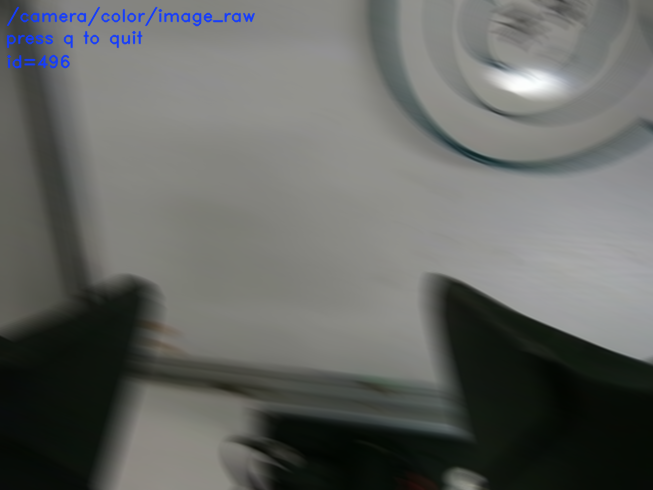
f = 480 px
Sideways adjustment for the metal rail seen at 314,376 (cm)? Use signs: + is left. -1.3
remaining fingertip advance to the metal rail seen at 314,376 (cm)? 8.0
